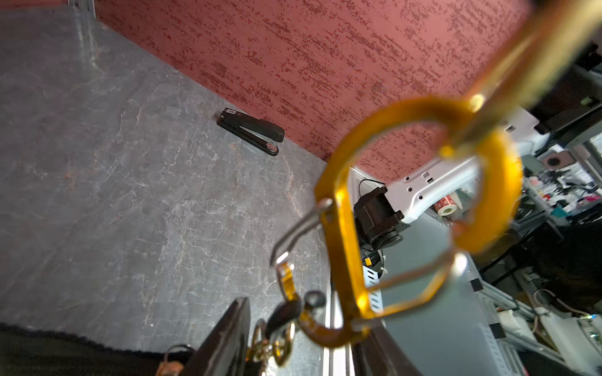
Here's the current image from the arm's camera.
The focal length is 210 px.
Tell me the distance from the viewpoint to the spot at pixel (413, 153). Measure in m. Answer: Approximately 0.645 m.
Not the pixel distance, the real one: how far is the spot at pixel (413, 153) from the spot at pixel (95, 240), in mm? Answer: Looks like 729 mm.
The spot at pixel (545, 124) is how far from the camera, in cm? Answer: It's roughly 24.6 cm from the lens.
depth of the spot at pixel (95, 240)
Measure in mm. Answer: 254 mm.
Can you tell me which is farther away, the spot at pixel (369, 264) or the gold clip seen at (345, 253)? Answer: The spot at pixel (369, 264) is further away.
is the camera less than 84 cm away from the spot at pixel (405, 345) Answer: Yes.
